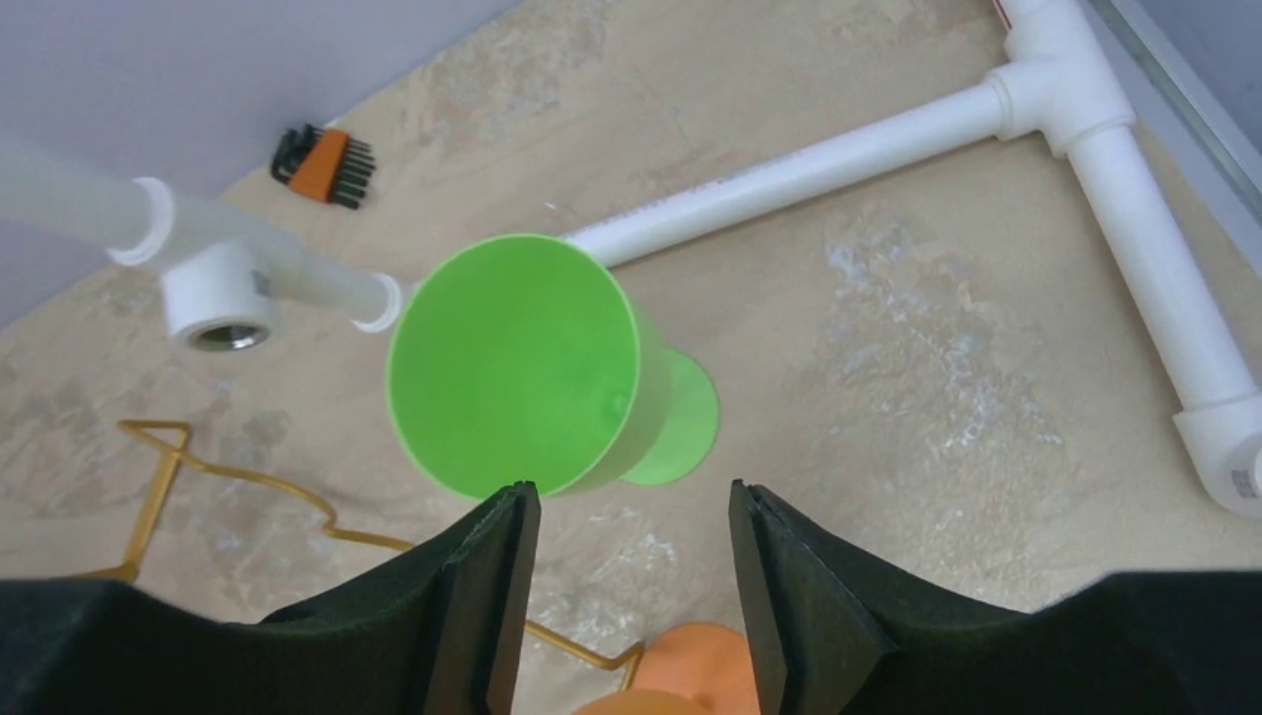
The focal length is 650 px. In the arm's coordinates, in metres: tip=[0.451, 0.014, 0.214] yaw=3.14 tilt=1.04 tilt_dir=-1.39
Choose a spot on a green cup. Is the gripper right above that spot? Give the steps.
Green cup: at (523, 316)
Spot straight below the gripper: (751, 489)
Error right in the picture ≈ -0.062 m
Error up in the picture ≈ 0.061 m
Picture right, in the arm's axes = (cos(yaw), sin(yaw)) = (cos(3.14), sin(3.14)) = (-1.000, 0.002)
Picture up, in the arm's axes = (-sin(yaw), cos(yaw)) = (-0.002, -1.000)
Move = error right · picture right + error up · picture up = -0.062 · (-1.000, 0.002) + 0.061 · (-0.002, -1.000) = (0.062, -0.061) m
New position = tip + move = (0.451, 0.014) + (0.062, -0.061) = (0.513, -0.047) m
Distance to move = √(0.062² + (-0.061)²) = 0.087 m
Lined up (within 0.02 m)? 0.087 ≥ 0.02, so no
